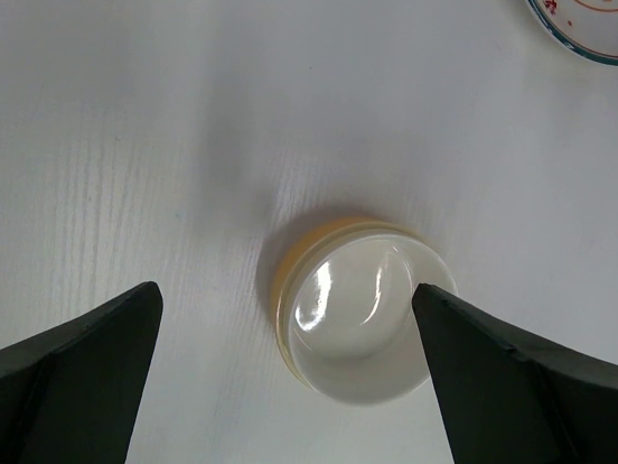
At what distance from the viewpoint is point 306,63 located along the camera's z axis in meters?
0.274

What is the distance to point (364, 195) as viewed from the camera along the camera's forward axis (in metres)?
0.299

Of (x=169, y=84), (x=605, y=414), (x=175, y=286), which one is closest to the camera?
(x=605, y=414)

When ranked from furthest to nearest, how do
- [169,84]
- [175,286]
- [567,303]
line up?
[567,303] → [175,286] → [169,84]

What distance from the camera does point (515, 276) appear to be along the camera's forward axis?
0.340 metres

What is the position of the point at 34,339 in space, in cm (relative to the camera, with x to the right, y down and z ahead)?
(-6.1, 2.4, 9.3)

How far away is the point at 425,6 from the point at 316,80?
0.288 feet

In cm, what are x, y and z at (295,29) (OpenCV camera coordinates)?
(-0.9, -12.4, 26.8)

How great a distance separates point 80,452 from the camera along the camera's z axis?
0.091m

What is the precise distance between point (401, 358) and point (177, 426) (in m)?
0.161

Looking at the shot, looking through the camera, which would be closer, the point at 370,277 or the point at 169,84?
the point at 169,84

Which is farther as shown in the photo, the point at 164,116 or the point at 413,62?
the point at 413,62

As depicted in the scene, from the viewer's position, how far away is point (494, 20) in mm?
299

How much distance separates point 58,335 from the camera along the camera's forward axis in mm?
95

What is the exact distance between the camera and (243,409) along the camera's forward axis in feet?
1.001

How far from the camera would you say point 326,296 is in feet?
0.993

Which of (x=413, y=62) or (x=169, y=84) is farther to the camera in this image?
(x=413, y=62)

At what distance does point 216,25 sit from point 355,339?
8.89 inches

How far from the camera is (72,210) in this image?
0.836ft

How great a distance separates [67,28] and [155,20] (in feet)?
0.156

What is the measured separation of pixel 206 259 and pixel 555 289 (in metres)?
0.275

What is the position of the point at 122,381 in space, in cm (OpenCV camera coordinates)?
(-5.0, 4.0, 11.3)

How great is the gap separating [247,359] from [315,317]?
55mm
